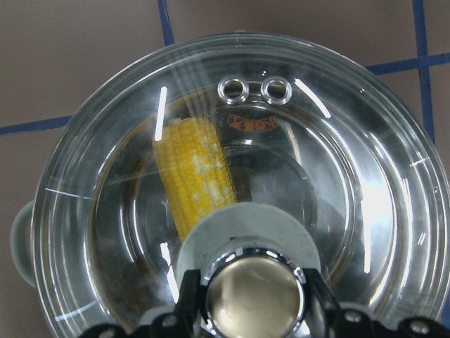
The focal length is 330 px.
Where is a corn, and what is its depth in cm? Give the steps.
Position in the image: (194, 174)
Edge pixels: (163, 185), (226, 165)
Apparent span = √((226 - 163)² + (185 - 165)²) = 66 px
True span ≈ 4.8 cm
Distance from the camera = focal length × true span / apparent span = 330 × 4.8 / 66 = 24.0 cm
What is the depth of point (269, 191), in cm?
28.7
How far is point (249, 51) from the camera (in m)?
0.191
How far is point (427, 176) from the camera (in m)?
0.191
